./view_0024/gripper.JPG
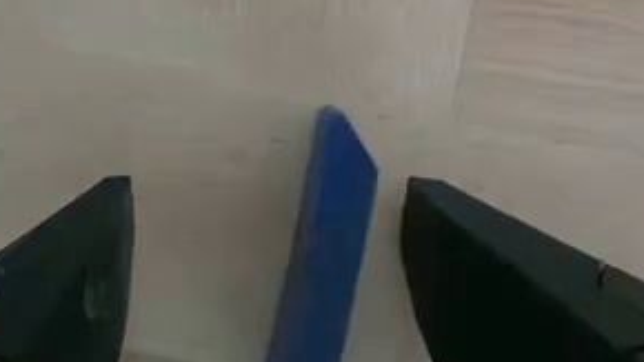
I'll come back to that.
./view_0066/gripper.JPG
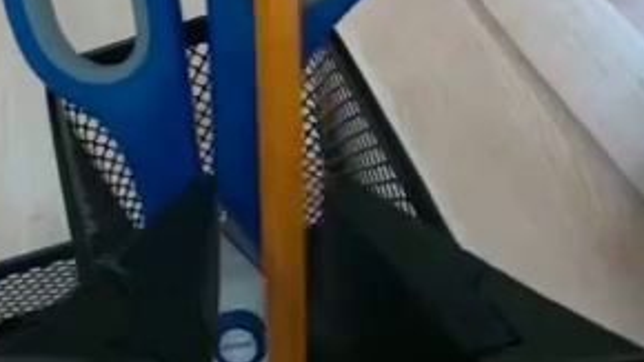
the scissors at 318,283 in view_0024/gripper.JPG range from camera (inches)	4.0
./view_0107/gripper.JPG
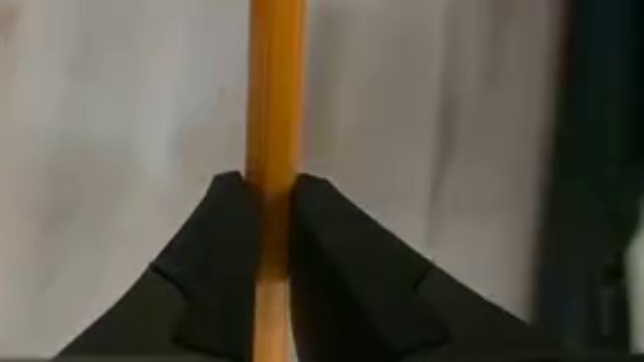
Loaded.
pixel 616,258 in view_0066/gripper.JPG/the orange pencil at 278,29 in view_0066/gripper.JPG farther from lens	pixel 616,258 in view_0066/gripper.JPG
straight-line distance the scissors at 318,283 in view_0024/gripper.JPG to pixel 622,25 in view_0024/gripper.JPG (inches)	2.2
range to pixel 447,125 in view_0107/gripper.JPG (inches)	9.0
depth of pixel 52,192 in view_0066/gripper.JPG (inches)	9.2
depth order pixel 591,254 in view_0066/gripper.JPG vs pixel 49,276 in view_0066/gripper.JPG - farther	pixel 591,254 in view_0066/gripper.JPG
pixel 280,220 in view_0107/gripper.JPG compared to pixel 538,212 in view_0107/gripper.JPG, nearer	pixel 280,220 in view_0107/gripper.JPG
